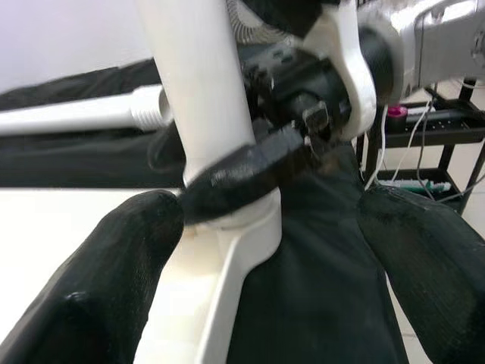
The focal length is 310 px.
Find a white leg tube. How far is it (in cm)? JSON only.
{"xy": [189, 32], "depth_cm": 12.4}
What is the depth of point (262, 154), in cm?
13.3
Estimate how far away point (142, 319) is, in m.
0.070
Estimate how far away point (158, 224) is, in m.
0.082
